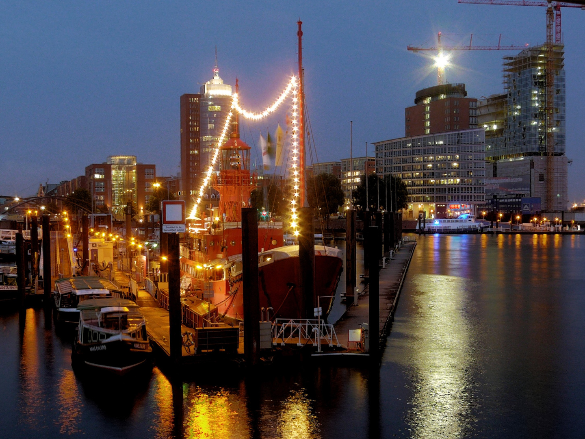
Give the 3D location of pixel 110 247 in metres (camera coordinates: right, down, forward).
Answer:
(-18.29, 2.84, 55.21)

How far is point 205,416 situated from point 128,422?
2.58 meters

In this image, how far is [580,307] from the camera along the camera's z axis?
4053cm

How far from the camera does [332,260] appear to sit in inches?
1108

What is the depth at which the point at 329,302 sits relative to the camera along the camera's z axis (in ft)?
95.5

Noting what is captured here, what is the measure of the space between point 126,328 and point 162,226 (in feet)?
14.4

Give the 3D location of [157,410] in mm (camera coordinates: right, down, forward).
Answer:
(-4685, 6651, 19083)

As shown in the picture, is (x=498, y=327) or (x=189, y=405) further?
(x=498, y=327)

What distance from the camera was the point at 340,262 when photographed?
28911mm

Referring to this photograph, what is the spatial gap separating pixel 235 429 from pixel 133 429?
339 cm

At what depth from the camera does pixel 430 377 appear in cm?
2241

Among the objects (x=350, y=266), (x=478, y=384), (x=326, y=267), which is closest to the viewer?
(x=478, y=384)

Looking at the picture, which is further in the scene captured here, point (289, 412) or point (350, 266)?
point (350, 266)

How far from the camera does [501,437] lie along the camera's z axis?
55.6ft

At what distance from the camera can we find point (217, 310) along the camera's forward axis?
2708 cm

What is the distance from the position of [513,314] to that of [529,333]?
228 inches

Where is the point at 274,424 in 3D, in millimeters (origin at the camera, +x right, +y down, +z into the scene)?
(-569, 6618, 17659)

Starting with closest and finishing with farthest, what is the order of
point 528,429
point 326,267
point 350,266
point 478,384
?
point 528,429 < point 478,384 < point 326,267 < point 350,266

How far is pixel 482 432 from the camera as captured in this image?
17.3m

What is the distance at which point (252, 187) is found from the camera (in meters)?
35.3

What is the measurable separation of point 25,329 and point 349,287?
67.3 ft

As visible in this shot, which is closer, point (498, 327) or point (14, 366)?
point (14, 366)

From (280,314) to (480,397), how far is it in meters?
10.3
